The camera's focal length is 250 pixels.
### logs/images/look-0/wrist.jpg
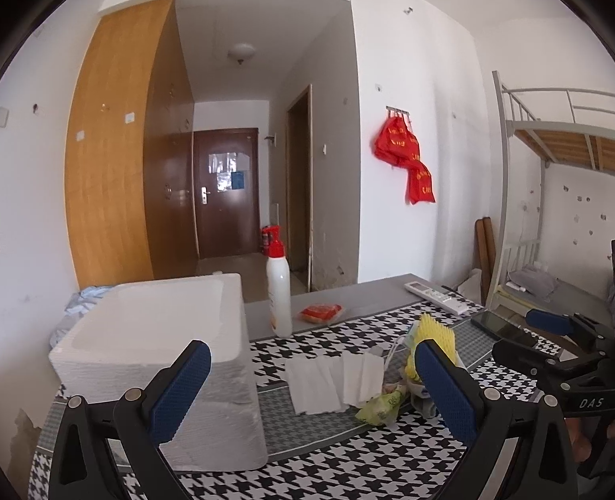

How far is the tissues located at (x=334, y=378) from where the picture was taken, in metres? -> Around 0.3 m.
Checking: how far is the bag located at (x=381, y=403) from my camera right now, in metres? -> Approximately 0.2 m.
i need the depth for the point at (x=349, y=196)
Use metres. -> 1.6 m, roughly.
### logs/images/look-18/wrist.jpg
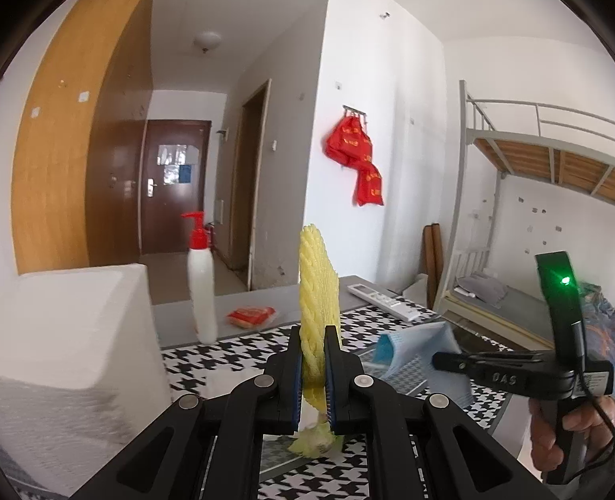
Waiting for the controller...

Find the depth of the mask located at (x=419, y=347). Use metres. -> It's 0.2 m away.
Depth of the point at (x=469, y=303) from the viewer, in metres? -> 1.2 m.
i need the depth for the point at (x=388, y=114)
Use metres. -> 1.6 m, roughly.
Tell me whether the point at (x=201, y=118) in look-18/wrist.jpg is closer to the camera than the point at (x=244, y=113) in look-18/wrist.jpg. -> no
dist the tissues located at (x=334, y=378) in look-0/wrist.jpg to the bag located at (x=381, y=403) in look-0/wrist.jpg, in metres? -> Around 0.1 m.
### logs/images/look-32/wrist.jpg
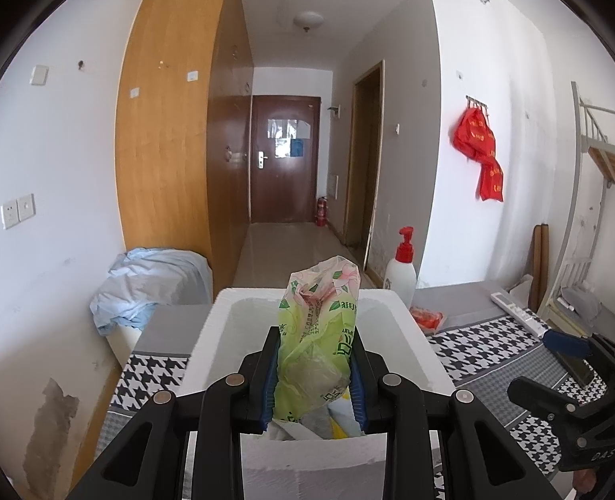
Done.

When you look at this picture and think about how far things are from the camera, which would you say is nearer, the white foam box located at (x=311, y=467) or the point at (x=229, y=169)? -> The white foam box located at (x=311, y=467) is in front.
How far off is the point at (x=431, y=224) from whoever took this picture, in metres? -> Somewhere near 1.3 m.
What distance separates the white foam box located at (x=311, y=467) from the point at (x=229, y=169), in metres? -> 2.0 m or so.
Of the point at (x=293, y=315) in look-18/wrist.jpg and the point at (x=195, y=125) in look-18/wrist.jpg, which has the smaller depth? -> It's the point at (x=293, y=315) in look-18/wrist.jpg.
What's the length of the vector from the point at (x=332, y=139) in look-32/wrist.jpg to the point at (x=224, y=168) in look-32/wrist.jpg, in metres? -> Looks like 2.2 m.
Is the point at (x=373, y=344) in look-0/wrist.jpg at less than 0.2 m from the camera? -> no
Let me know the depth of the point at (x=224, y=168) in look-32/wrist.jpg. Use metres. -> I'd estimate 1.7 m.
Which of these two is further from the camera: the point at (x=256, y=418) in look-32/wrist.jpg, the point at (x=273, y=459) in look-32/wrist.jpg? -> The point at (x=273, y=459) in look-32/wrist.jpg is further away.
